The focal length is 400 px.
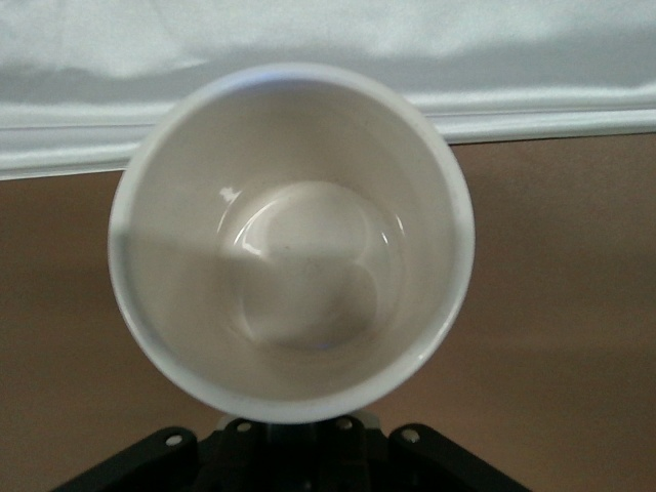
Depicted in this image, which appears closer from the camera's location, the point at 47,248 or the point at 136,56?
the point at 136,56

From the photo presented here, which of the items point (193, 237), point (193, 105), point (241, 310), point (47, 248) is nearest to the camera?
point (193, 105)

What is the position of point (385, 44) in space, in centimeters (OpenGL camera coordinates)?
(3.2, 11.7, -22.7)

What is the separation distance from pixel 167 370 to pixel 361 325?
0.296ft

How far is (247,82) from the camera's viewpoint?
0.343ft

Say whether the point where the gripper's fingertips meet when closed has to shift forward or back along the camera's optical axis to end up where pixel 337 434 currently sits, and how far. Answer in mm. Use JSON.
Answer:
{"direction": "back", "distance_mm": 51}

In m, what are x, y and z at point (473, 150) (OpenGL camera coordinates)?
(0.084, 0.057, -0.232)

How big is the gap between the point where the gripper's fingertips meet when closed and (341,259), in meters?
0.06

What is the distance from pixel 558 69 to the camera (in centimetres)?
21.6

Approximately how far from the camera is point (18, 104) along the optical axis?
256mm

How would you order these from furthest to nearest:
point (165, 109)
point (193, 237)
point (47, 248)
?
point (47, 248)
point (165, 109)
point (193, 237)

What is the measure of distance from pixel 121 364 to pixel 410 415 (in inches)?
7.66

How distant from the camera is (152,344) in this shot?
0.10 meters

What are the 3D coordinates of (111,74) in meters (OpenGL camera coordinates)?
(-0.139, 0.110, -0.249)

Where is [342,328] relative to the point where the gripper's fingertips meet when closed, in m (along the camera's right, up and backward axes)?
(0.016, 0.025, -0.006)

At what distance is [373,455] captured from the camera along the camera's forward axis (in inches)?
4.30

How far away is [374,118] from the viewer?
111 mm

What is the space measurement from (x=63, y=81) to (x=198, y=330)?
0.22 metres

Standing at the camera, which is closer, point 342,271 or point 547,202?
point 342,271

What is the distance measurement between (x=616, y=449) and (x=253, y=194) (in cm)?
25.9

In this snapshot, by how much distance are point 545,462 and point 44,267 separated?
0.35 m

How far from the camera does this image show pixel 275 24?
235 millimetres

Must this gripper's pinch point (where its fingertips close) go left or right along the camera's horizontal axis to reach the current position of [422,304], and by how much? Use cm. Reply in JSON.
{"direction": "right", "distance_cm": 3.9}

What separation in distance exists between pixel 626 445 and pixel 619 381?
1.54 inches

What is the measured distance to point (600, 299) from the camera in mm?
231

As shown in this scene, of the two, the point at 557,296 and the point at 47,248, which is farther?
the point at 47,248

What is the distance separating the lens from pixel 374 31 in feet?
0.75
